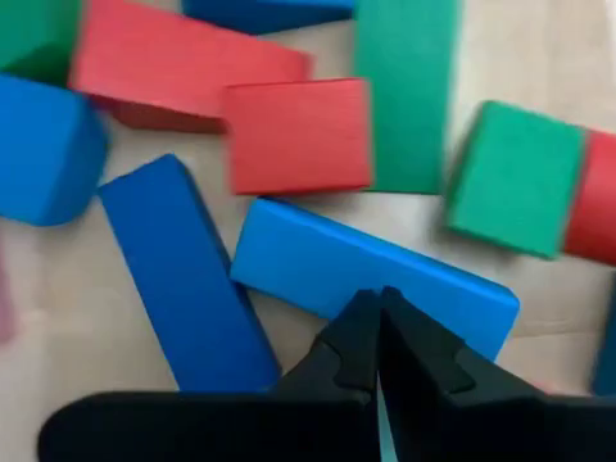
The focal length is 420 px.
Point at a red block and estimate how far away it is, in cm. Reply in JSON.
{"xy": [300, 148], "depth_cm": 10.9}
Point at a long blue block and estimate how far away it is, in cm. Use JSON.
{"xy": [306, 258], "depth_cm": 11.2}
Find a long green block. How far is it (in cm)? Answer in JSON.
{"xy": [406, 27], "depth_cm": 11.9}
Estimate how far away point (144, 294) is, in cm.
11.5
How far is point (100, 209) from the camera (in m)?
0.133
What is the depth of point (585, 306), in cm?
12.7
